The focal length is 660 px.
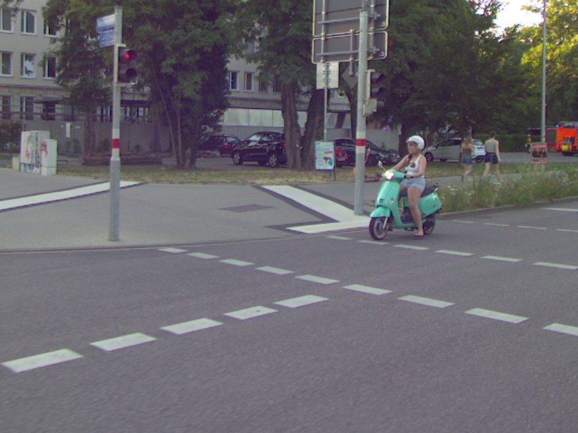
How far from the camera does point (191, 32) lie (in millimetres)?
22582

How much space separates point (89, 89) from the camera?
1412 inches

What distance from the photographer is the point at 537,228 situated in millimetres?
12578

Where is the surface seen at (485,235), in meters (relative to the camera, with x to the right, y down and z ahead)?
(3.19, 0.26, 11.57)

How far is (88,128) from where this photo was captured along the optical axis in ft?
122

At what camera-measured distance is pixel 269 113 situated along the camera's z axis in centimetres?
5105

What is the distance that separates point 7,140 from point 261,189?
85.5 feet

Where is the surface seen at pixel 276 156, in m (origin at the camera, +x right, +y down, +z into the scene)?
(-0.62, -2.64, 30.21)

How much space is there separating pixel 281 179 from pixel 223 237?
29.6ft

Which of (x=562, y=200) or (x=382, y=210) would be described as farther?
(x=562, y=200)

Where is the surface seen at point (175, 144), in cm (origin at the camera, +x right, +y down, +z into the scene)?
(-475, -287, 2697)

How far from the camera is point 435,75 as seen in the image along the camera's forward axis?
30.7 meters

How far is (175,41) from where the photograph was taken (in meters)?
23.3

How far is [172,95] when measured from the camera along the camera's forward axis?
1028 inches

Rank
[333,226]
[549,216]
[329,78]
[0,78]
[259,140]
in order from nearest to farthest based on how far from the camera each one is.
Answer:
[333,226], [549,216], [329,78], [259,140], [0,78]

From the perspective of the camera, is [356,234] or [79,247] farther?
[356,234]

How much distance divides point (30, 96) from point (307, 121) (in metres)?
29.2

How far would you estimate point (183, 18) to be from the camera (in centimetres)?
2312

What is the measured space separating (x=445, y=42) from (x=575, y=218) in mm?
17306

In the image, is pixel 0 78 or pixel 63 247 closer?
pixel 63 247

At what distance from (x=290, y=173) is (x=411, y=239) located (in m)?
11.4

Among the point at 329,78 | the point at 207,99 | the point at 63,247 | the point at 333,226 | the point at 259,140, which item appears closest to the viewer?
the point at 63,247

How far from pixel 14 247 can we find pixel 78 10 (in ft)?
53.8
